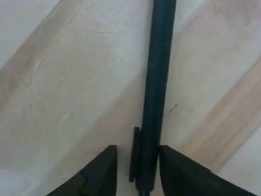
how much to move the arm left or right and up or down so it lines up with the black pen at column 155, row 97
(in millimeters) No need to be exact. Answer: right by 7 millimetres / up by 31 millimetres
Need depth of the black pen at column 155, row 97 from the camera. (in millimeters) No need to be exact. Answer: about 98 millimetres
